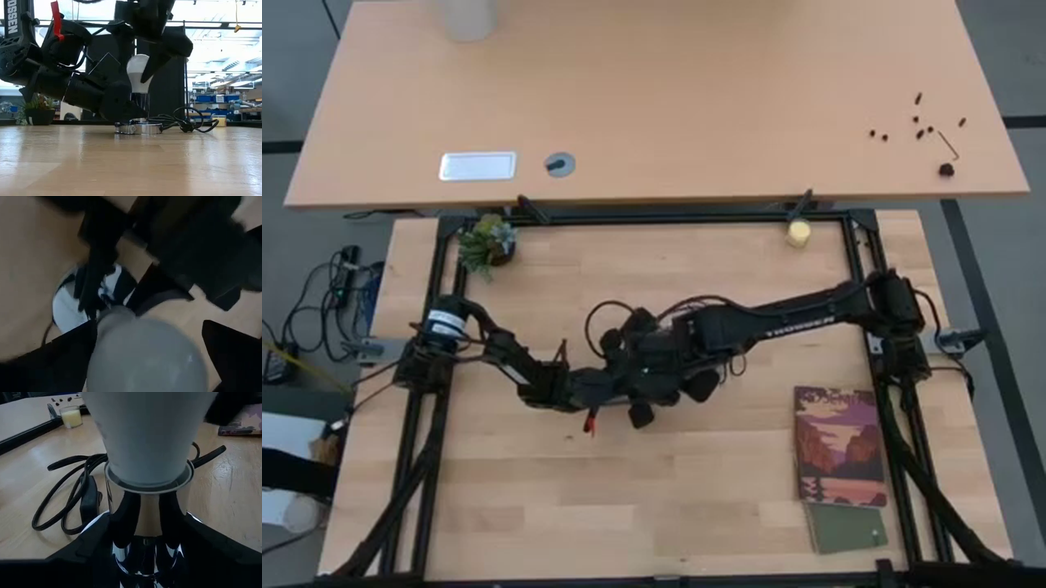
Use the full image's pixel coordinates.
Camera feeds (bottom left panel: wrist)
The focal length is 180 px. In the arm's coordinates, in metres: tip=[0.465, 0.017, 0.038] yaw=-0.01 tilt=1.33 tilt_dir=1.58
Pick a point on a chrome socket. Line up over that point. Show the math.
Chrome socket: pixel (145, 519)
Where the gripper would land: (146, 560)
Error right in the image ≈ -0.001 m
Error up in the image ≈ -0.020 m (measured parallel to the ground, though from here the point appears above the landing spot)
Image right, in the arm's axes = (cos(yaw), sin(yaw)) = (cos(-0.01), sin(-0.01)) = (1.000, -0.010)
Image up, in the arm's axes = (-sin(yaw), cos(yaw)) = (0.010, 1.000)
Move = error right · image right + error up · image up = -0.001 · (1.000, -0.010) + (-0.020) · (0.010, 1.000) = (-0.001, -0.020) m
Goal = tip + move = (0.465, 0.017) + (-0.001, -0.020) = (0.464, -0.003) m
Distance to move = √((-0.001)² + (-0.020)²) = 0.02002 m
Lined up before the move (within 0.02 m)? 0.02002 ≥ 0.02, so no
